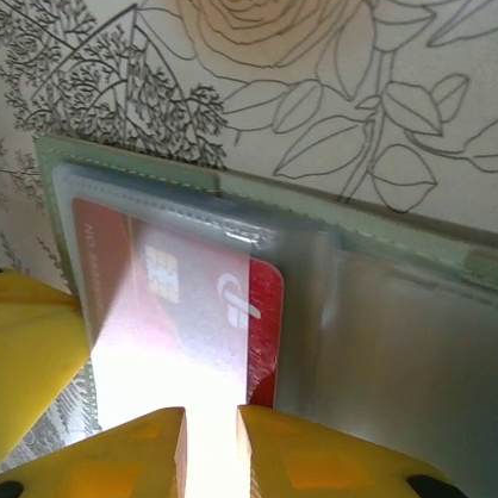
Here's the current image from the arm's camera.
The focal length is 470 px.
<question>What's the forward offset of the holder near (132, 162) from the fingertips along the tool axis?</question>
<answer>3.4 cm</answer>
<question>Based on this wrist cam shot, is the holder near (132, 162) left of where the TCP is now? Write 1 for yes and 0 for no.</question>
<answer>1</answer>
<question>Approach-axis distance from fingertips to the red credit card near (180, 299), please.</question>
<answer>1.2 cm</answer>
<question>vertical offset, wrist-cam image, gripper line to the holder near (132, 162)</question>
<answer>4.5 cm up</answer>
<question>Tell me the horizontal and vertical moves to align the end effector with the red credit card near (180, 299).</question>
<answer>0.7 cm left / 2.3 cm up</answer>
